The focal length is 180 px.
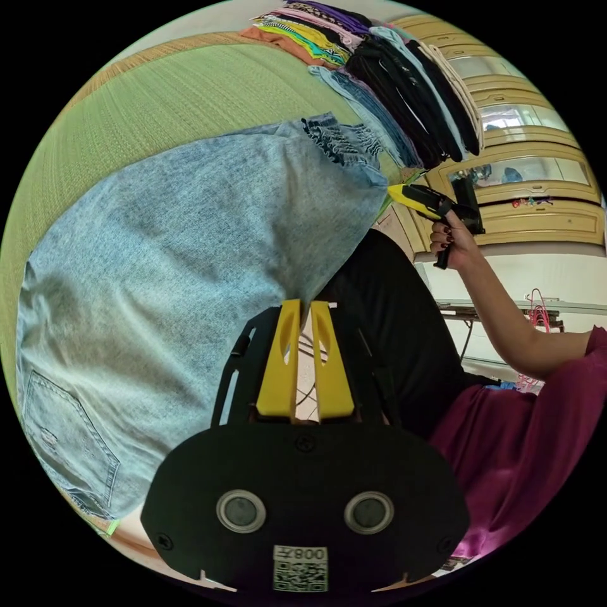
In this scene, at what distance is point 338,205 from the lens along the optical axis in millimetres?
370

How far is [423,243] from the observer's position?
2.062 metres

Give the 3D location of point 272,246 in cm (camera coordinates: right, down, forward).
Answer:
(-5.6, -10.1, 27.5)

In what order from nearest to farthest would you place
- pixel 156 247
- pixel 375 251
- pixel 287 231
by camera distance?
1. pixel 156 247
2. pixel 287 231
3. pixel 375 251

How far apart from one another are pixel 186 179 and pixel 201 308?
0.207 m

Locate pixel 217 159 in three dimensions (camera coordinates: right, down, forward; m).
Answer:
(-0.149, -0.252, 0.212)

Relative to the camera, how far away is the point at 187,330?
222 mm

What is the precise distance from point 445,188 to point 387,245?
1.734 m

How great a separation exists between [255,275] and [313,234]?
0.153m

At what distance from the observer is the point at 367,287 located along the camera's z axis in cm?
42.3

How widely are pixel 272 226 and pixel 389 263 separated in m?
0.301

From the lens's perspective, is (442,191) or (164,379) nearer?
(164,379)

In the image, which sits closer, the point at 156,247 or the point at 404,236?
the point at 156,247

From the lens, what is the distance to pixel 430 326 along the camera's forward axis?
14.81 inches

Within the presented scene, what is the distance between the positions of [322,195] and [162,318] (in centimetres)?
38.8

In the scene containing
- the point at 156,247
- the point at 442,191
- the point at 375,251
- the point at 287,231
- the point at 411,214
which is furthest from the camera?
the point at 411,214

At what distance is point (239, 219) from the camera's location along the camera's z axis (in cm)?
24.5

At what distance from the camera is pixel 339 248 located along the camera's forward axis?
0.363 meters

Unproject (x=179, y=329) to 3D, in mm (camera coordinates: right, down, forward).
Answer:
(-182, 29, 217)

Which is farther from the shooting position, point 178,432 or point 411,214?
point 411,214

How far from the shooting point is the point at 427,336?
37.3 centimetres

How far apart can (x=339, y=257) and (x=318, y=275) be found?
71mm

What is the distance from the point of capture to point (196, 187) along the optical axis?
0.204 m
